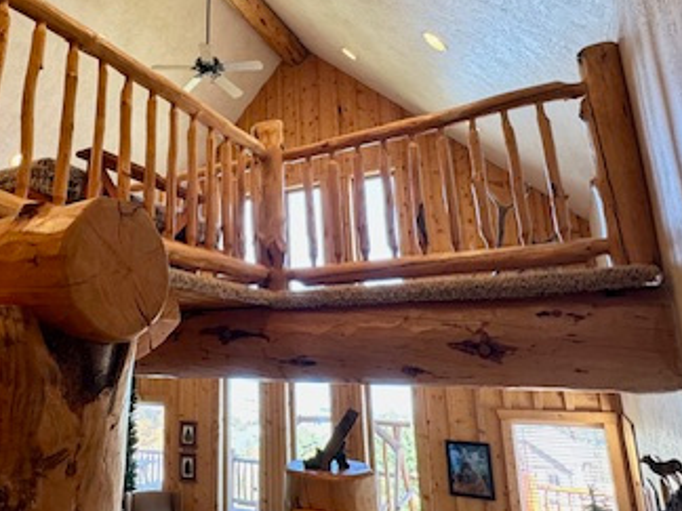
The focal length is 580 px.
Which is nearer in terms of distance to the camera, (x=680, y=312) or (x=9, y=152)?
(x=680, y=312)

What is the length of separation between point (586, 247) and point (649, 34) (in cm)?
85

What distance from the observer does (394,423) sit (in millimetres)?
7088

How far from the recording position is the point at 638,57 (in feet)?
7.05

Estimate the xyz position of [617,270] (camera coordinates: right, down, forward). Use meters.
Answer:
(0.91, 0.04, 2.19)

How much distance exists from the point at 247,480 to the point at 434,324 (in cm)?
623

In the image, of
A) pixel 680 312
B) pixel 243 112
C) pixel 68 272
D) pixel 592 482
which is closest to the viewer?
pixel 68 272

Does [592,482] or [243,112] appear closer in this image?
[592,482]

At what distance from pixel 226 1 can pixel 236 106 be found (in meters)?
1.72

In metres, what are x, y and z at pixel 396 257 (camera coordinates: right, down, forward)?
(0.22, 0.00, 2.72)

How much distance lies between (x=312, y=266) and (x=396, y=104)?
4.91m

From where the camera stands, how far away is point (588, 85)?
8.10ft

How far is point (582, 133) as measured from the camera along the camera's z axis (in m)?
4.22

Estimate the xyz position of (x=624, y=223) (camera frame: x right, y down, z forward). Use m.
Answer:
(1.02, -0.13, 2.38)

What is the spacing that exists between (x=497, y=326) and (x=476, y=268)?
0.35 meters

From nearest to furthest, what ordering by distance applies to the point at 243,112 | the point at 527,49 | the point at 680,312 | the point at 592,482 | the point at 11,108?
the point at 680,312
the point at 527,49
the point at 11,108
the point at 592,482
the point at 243,112

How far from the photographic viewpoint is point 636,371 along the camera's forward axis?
2.21m

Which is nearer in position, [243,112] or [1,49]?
[1,49]

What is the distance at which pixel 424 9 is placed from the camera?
13.2 feet

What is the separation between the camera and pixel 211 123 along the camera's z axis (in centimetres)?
260

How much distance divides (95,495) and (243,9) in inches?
265

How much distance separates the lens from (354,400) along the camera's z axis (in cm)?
687

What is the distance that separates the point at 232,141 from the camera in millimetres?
2846
